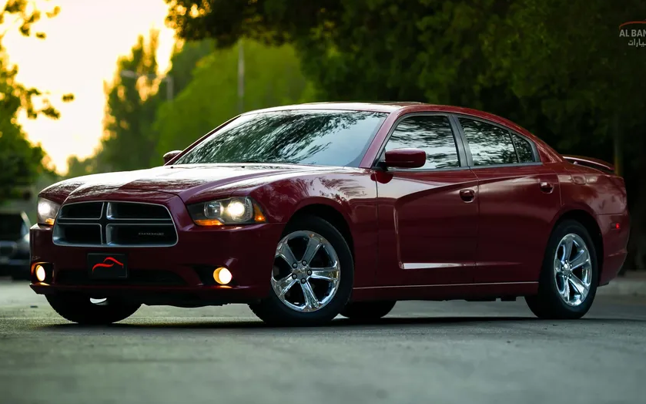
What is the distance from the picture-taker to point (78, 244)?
11.4 m

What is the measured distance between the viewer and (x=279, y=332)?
10.7 m

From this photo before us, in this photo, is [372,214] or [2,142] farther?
[2,142]

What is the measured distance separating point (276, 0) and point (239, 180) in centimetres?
2304

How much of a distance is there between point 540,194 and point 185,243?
3456 millimetres

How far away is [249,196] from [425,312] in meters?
5.62

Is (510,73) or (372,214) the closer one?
(372,214)

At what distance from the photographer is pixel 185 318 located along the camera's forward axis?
44.4 feet

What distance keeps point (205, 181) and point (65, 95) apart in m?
32.3

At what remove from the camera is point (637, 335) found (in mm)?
10814

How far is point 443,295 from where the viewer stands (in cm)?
1236

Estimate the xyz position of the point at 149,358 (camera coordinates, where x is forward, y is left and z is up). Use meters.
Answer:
(8.67, 0.90, -0.81)

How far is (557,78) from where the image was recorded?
2418 cm

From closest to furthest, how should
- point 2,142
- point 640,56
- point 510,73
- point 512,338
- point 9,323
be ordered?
point 512,338
point 9,323
point 640,56
point 510,73
point 2,142

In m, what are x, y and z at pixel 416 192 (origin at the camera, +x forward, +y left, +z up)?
(12.14, -0.68, 0.07)

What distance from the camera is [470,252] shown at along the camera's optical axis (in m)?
12.6

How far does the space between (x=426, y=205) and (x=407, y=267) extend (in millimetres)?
496

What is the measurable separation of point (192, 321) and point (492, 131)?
2876 millimetres

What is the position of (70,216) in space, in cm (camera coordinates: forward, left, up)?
(1155, 175, -10)

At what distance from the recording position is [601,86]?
74.7 ft

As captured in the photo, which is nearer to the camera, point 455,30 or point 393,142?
point 393,142

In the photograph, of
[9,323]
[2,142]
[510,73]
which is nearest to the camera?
[9,323]

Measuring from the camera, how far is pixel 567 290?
44.3 feet
